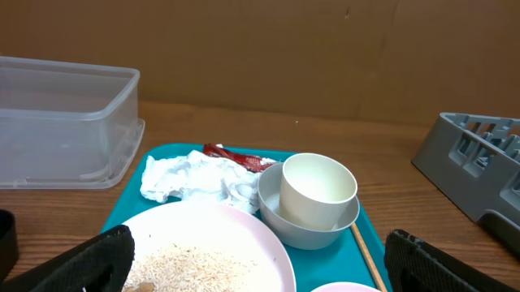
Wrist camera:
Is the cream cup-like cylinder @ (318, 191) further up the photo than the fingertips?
Yes.
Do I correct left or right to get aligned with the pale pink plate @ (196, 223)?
Looks like left.
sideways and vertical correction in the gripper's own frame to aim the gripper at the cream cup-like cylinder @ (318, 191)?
It's 6.7 centimeters right and 10.5 centimeters down in the gripper's frame.
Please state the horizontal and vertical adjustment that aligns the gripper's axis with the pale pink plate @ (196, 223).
The sideways and vertical offset from the gripper's axis to the pale pink plate @ (196, 223) is 7.1 centimeters left and 13.3 centimeters down.
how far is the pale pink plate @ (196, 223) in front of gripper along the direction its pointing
It's 15.4 centimeters.
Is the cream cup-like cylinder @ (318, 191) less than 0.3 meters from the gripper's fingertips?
yes
